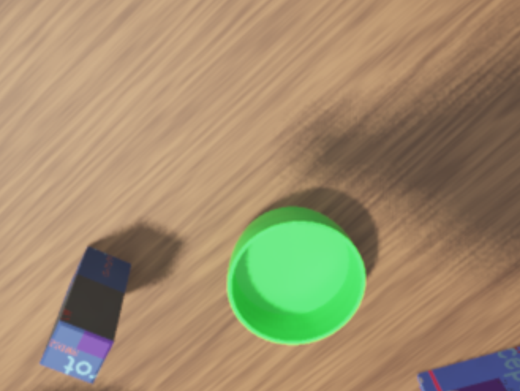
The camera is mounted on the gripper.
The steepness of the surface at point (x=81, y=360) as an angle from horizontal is 0 deg.
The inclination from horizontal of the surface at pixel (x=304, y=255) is 0 deg.
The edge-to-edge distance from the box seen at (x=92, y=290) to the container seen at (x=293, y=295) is 35 millimetres.
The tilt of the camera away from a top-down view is 21 deg.
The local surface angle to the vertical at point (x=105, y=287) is 0 deg.
